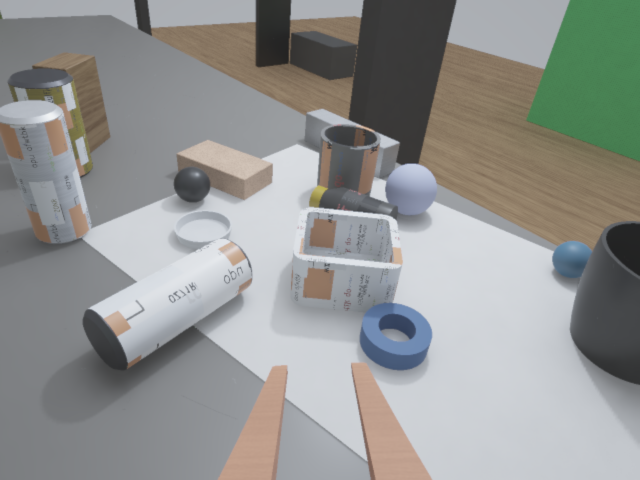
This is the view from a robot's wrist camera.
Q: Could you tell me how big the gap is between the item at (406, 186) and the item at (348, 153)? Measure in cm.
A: 2 cm
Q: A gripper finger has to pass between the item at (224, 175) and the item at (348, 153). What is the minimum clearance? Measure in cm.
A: 6 cm
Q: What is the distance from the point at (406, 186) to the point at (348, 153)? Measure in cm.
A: 8 cm
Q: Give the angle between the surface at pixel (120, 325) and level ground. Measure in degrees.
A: 35 deg
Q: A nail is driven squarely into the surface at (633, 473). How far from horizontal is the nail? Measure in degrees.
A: 90 deg
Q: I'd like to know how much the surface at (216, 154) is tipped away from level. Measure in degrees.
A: 0 deg
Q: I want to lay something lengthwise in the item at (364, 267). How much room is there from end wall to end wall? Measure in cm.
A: 8 cm
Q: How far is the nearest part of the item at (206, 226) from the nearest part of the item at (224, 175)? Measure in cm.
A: 5 cm
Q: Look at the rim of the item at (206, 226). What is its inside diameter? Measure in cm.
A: 6 cm
